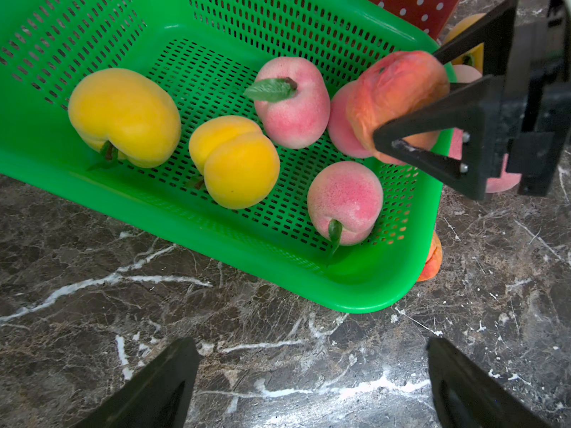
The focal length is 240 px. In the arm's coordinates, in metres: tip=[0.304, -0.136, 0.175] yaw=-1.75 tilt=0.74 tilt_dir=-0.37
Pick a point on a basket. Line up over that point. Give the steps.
Basket: pixel (304, 281)
Where the gripper would land: (282, 306)
Offset right in the picture ~ 0.008 m
Offset up in the picture ~ 0.024 m
Picture right, in the arm's axes = (cos(yaw), sin(yaw)) = (cos(-1.75), sin(-1.75)) = (-0.178, -0.984)
Picture up, in the arm's axes = (-sin(yaw), cos(yaw)) = (0.984, -0.178)
Move = offset right * picture right + offset up * picture up = 0.008 * (-0.178, -0.984) + 0.024 * (0.984, -0.178) = (0.022, -0.012) m
Target = tip + move = (0.304, -0.136) + (0.022, -0.012) = (0.326, -0.148) m
Distance to move = sqrt(0.022**2 + (-0.012)**2) = 0.025 m
Lined up before moving (within 0.02 m)? 0.025 >= 0.02, so no
